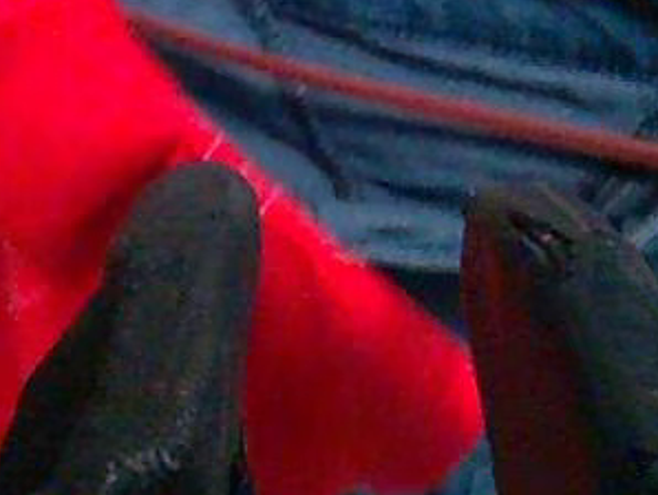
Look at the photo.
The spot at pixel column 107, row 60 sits 147 mm from the camera.
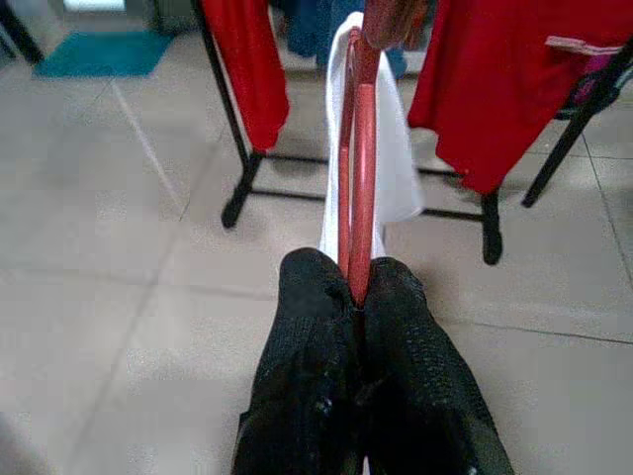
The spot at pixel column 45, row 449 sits 773 mm from the camera.
